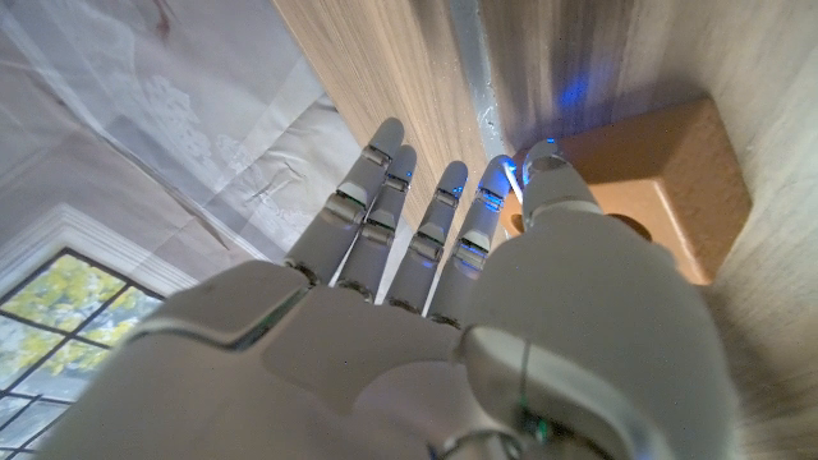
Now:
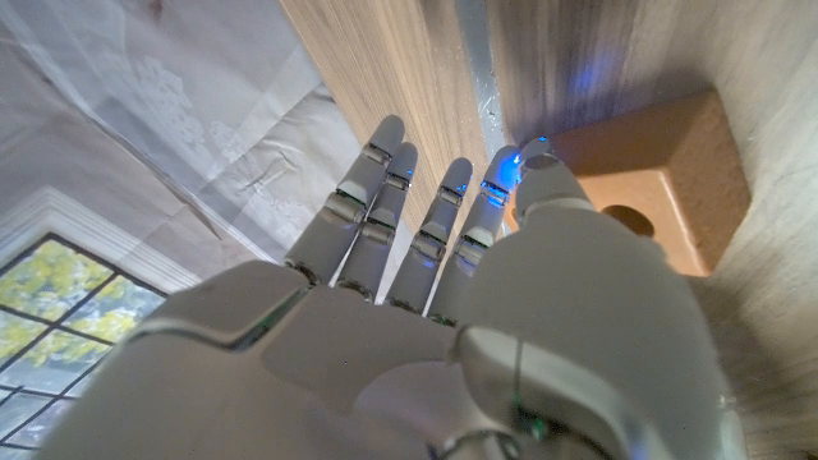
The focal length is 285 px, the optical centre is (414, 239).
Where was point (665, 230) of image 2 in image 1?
[662, 239]
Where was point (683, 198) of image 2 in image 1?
[680, 209]
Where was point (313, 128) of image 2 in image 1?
[317, 138]
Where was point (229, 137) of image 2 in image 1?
[235, 149]
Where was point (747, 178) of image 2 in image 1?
[747, 186]
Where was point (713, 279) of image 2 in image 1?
[719, 286]
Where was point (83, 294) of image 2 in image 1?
[97, 305]
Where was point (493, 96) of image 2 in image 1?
[492, 106]
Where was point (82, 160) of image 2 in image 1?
[95, 177]
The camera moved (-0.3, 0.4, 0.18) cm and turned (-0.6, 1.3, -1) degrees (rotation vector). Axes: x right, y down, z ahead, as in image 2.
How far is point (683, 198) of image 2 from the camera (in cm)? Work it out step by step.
In image 1: (680, 209)
Lens distortion: small
Corrected for the turn = (680, 209) rotated by (0.6, -1.3, 1) degrees = (669, 211)
Shift in x = 669 - 683 = -14 px
Pixels from centre = 669 - 414 = 255 px
Depth = (focal length * move right - pixels from centre * move ahead) / shift = (285 * (-0.3) - 255 * 0.18) / (-14) = (-85.5 - 45.9) / (-14) = -131.4 / (-14) = 9.4 cm
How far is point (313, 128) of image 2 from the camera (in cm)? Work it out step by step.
In image 1: (317, 138)
Lens distortion: small, but non-square pixels can throw off triangulation
Estimated depth: about 37.6 cm
